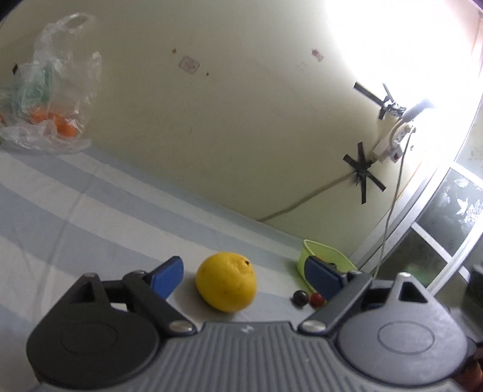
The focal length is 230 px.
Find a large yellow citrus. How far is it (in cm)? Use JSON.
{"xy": [225, 281], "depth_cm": 20.6}
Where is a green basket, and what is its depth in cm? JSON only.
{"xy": [331, 255], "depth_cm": 50.1}
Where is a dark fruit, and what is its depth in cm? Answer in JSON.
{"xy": [301, 297], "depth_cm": 31.5}
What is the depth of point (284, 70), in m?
0.388
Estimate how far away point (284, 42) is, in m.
0.356
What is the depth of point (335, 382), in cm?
3.7
